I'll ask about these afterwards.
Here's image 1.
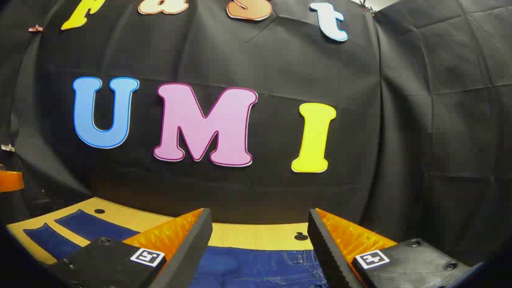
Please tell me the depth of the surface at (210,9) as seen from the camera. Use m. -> 0.638
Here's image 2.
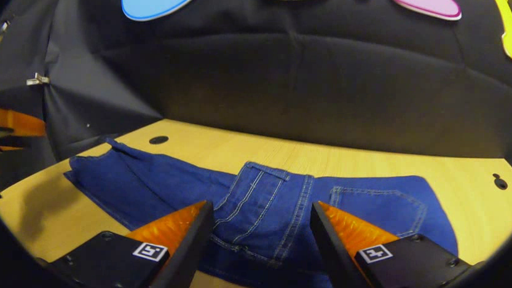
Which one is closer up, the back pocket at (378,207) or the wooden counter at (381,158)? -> back pocket
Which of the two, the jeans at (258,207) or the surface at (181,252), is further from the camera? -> jeans at (258,207)
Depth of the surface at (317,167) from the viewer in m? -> 0.351
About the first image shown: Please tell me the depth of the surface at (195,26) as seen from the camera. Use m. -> 0.627
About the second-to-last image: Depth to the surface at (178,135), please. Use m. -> 0.643
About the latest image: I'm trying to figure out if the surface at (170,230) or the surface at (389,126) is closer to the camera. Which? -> surface at (170,230)
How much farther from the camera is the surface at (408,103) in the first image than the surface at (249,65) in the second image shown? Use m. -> 0.330
